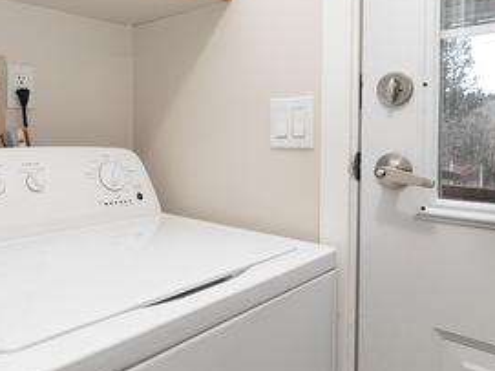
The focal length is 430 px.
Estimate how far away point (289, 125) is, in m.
1.03
